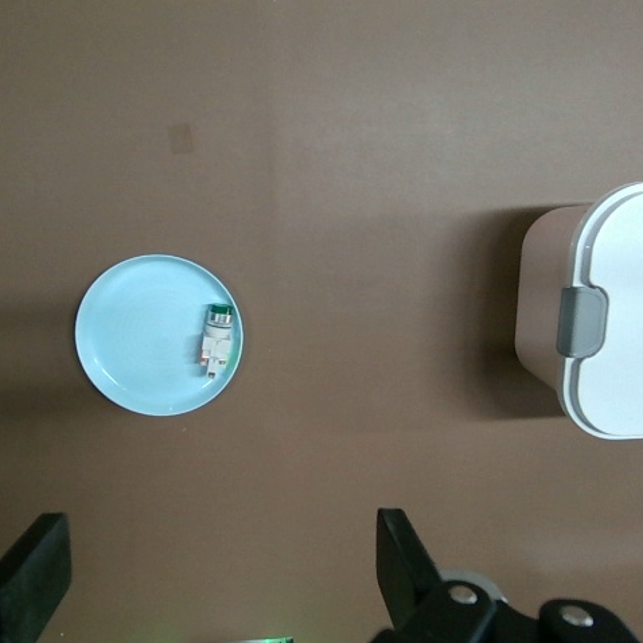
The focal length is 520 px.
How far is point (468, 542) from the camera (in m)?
0.683
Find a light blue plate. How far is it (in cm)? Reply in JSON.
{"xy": [141, 314], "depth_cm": 58.7}
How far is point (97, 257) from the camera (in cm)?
57.5
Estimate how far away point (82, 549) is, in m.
0.652
